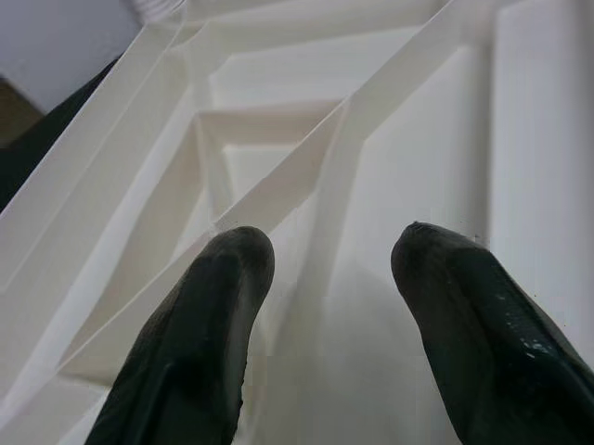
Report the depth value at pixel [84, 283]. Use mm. 192 millimetres
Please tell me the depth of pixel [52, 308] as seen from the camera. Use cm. 18.9 centimetres
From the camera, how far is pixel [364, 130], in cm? 17.2 centimetres
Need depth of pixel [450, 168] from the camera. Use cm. 15.1 centimetres
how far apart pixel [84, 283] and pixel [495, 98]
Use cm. 21.2 centimetres
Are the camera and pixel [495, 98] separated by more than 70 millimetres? yes
